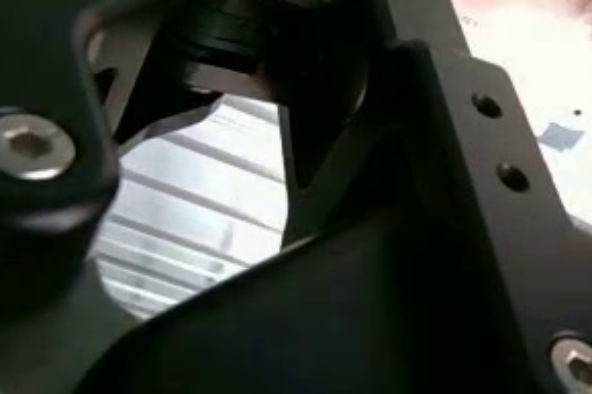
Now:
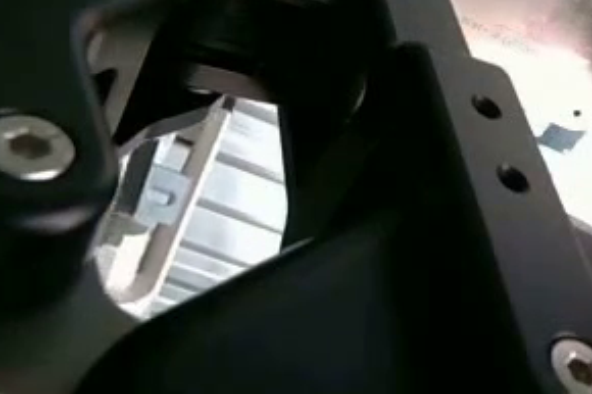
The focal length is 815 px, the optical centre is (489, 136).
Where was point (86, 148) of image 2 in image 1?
on the gripper
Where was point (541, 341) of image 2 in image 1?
on the gripper
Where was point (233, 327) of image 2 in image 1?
on the gripper
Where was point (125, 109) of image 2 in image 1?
on the gripper
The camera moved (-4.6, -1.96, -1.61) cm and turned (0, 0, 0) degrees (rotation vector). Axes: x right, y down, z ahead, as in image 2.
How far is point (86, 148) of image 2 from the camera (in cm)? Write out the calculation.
In image 1: it moves with the camera, so can't triangulate
Depth ≈ 6.6 cm
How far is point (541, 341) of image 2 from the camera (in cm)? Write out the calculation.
In image 1: it moves with the camera, so can't triangulate
Depth ≈ 6.7 cm
